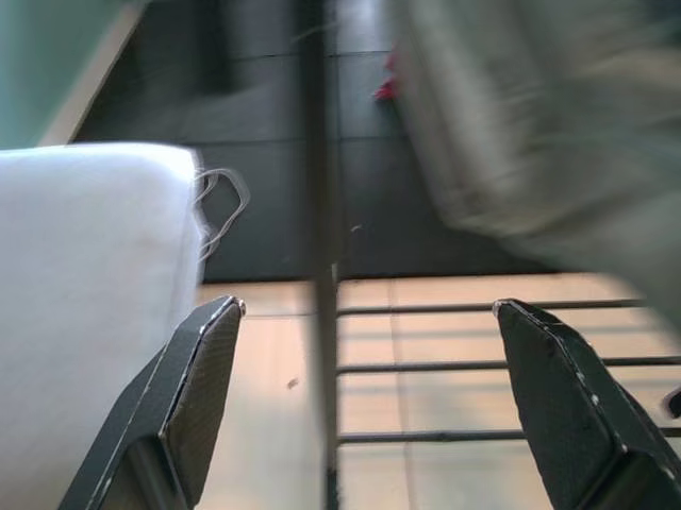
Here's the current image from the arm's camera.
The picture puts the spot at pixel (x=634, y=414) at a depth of 6.5 cm.
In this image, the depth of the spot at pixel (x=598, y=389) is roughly 7.3 cm.
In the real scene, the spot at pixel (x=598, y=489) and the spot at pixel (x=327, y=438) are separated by 62.1 cm, point to point.
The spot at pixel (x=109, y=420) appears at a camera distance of 6.8 cm.
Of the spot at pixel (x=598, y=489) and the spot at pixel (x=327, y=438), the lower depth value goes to the spot at pixel (x=598, y=489).
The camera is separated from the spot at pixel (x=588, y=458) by 7.0 cm.
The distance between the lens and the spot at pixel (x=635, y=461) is 6.3 cm.
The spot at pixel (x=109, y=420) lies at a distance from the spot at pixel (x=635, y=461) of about 8.0 cm.
